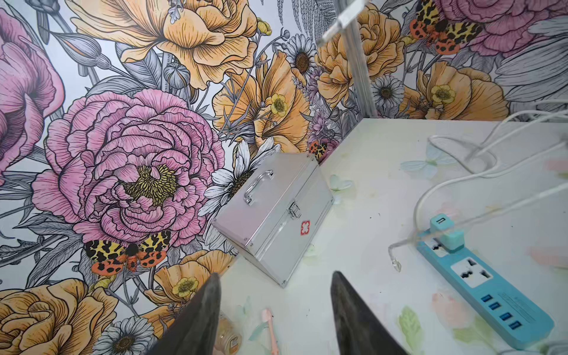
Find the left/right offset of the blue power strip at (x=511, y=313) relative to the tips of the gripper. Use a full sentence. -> The lateral shift required before the jaws line up with the blue power strip at (x=511, y=313) is 29.8 cm right.
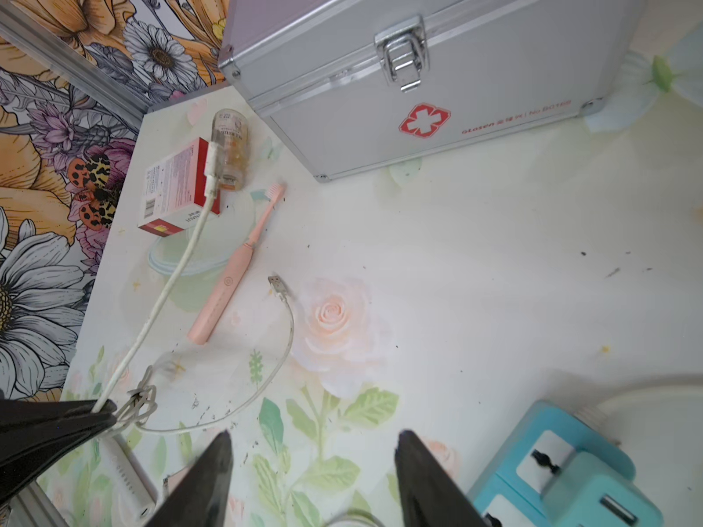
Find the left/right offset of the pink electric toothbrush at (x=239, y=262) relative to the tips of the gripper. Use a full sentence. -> The lateral shift required before the jaws line up with the pink electric toothbrush at (x=239, y=262) is 10.0 cm left.
